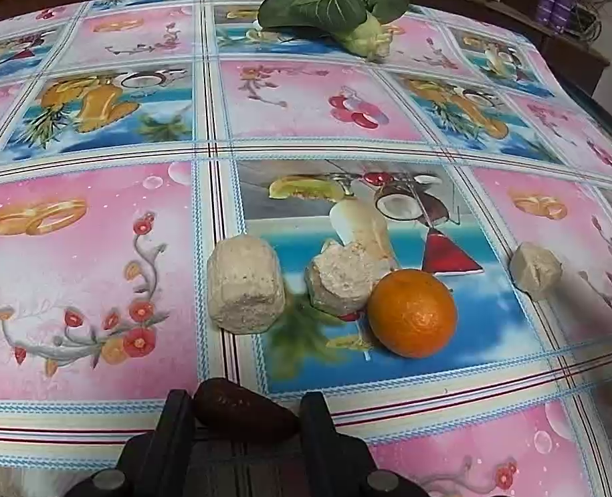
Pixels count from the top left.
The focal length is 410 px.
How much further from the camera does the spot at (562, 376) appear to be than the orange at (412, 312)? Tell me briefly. 21 mm more distance.
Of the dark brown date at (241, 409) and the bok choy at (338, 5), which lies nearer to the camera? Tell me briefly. The dark brown date, by the look of it.
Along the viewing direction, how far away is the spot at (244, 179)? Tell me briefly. Estimated at 198 mm.
